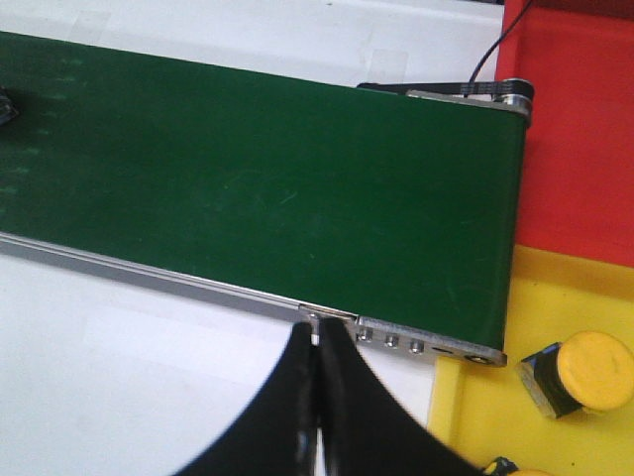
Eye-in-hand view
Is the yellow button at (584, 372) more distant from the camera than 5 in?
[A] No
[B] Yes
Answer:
[B] Yes
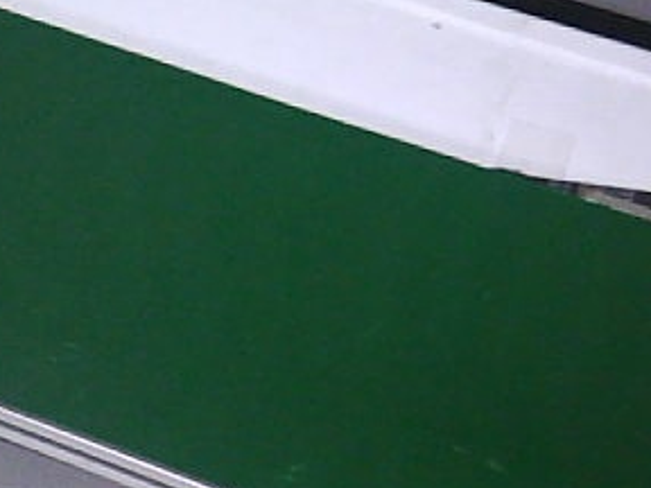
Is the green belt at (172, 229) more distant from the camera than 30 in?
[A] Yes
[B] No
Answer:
[B] No
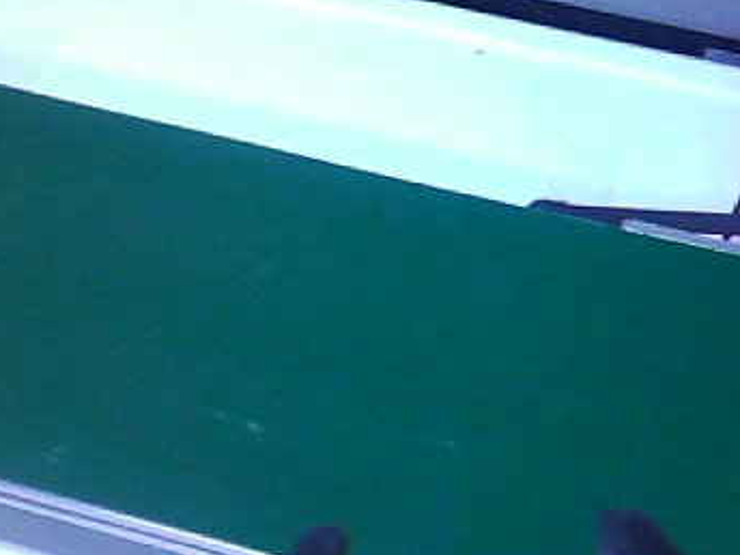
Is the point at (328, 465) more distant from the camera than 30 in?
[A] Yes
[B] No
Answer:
[B] No
